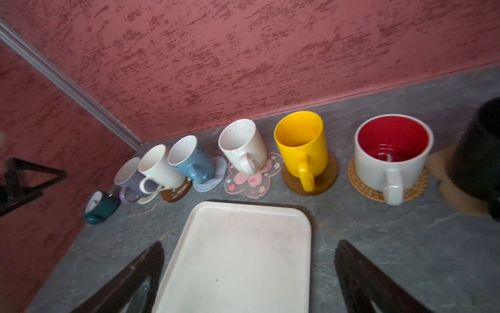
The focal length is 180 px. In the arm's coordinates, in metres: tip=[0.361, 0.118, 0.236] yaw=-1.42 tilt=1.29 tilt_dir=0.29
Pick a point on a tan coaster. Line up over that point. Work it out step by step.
Tan coaster: pixel (443, 167)
Where the gripper would land: (317, 308)
Offset right in the picture ~ 0.226 m
Offset up in the picture ~ 0.146 m
Picture right, in the arm's axes = (cos(yaw), sin(yaw)) = (cos(-1.42), sin(-1.42)) = (0.150, -0.989)
Picture up, in the arm's axes = (-sin(yaw), cos(yaw)) = (0.989, 0.150)
Move = offset right * picture right + offset up * picture up = 0.226 * (0.150, -0.989) + 0.146 * (0.989, 0.150) = (0.178, -0.202) m
Goal = tip + move = (0.361, 0.118) + (0.178, -0.202) = (0.539, -0.084) m
Length of the move = sqrt(0.178**2 + (-0.202)**2) = 0.269 m
Lined up already (within 0.02 m)? 0.269 >= 0.02, so no
